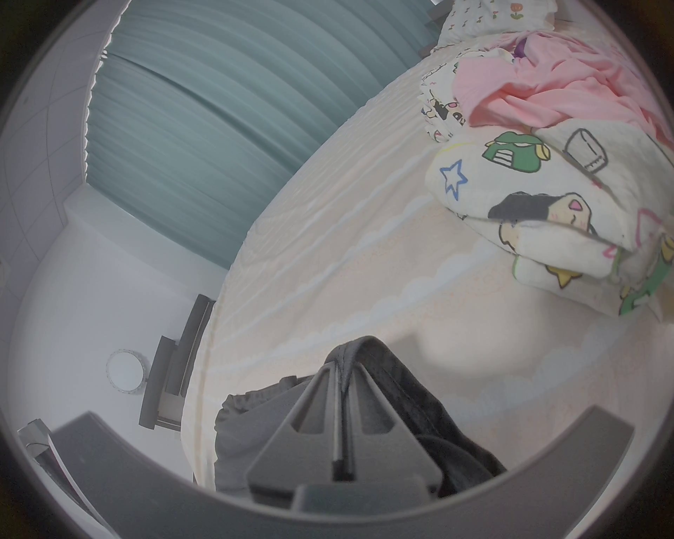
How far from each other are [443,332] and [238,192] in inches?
72.21

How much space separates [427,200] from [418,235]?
39 millimetres

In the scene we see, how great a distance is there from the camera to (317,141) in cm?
116.2

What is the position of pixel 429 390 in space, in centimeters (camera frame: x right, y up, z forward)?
(5.1, -6.6, 8.3)

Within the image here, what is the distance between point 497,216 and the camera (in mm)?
75

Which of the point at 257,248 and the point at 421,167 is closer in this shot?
the point at 421,167

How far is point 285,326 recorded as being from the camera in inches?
8.87

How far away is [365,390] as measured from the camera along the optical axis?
65mm

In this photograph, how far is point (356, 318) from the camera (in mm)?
148

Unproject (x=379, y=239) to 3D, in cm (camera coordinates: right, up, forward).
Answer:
(4.2, 3.0, 17.3)

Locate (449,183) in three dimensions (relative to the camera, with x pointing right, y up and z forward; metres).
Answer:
(0.075, 0.058, 0.101)

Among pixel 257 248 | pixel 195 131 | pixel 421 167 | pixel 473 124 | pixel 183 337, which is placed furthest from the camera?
pixel 183 337

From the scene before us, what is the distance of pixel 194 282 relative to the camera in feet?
6.210

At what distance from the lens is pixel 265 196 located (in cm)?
151.3

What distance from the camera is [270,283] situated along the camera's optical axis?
346 millimetres

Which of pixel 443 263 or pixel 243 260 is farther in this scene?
pixel 243 260

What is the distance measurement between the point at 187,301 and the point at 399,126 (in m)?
2.605

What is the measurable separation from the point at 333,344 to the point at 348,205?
19.3 centimetres

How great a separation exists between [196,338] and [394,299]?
2370 mm

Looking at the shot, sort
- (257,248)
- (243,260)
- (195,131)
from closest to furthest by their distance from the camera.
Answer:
(257,248)
(243,260)
(195,131)

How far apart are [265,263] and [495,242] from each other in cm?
45.3

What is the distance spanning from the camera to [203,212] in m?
1.598

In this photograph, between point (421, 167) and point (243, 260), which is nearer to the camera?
point (421, 167)
